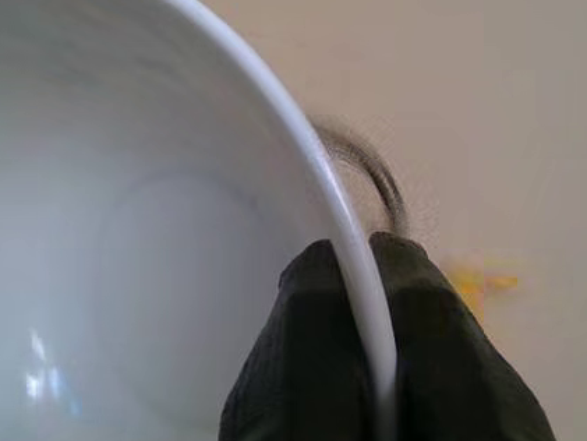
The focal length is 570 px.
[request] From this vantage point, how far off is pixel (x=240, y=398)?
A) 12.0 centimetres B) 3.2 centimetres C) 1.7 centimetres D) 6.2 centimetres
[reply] D)
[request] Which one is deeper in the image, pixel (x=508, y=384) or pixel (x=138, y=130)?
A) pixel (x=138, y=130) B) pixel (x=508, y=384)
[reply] A)
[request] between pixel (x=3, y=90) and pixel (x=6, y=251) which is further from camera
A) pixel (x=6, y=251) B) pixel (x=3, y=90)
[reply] A)
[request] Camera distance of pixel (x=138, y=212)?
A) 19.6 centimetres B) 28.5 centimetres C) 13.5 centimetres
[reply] C)
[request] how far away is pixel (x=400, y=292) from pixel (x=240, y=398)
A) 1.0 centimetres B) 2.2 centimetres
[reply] B)
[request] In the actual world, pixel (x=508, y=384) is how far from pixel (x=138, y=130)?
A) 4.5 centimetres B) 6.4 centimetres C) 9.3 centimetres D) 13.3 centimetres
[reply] C)
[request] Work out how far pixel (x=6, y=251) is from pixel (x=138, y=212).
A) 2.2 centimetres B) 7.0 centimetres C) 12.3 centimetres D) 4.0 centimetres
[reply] D)
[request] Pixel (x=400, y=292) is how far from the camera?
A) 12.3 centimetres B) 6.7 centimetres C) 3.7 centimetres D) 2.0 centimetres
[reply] B)
